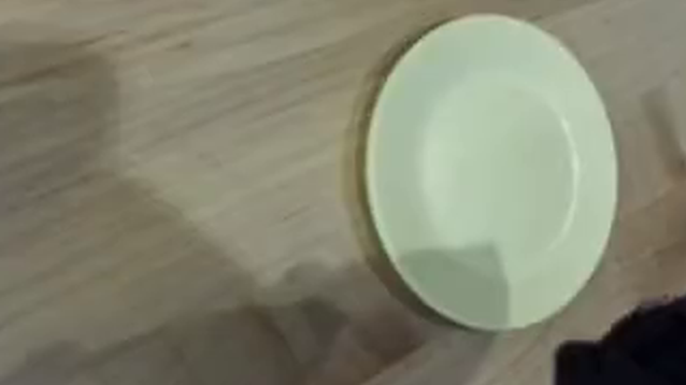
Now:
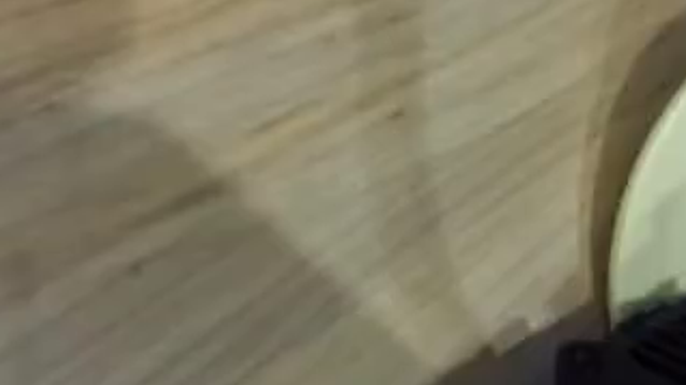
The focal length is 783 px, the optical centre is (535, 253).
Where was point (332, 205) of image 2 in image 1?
[131, 94]
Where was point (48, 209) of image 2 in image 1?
out of view
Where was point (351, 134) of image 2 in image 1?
[146, 54]
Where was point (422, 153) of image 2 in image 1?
[204, 72]
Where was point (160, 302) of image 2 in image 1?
[8, 131]
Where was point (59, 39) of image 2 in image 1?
out of view
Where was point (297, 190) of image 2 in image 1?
[105, 82]
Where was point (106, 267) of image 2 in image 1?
out of view
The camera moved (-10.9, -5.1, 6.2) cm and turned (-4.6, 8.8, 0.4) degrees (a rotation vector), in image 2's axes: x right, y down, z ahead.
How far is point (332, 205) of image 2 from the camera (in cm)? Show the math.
Match in image 1: (131, 94)
Lens distortion: small
With the camera's turn undone = (131, 94) rotated by (4.6, -8.8, -0.4) degrees = (-48, 11)
Parallax in x = -48 − 332 = -380 px
Pixels from centre = -48 − 535 = -583 px
Depth = (focal length × move right − pixels from centre × move ahead) ÷ parallax = (783 × (-10.9) − (-583) × 6.2) ÷ (-380) = (-8534.7 − (-3614.6)) ÷ (-380) = -4920.1 ÷ (-380) = 12.9 cm
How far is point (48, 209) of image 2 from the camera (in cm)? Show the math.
Match in image 1: out of view, so can't triangulate
Estimated depth ≈ 9.7 cm
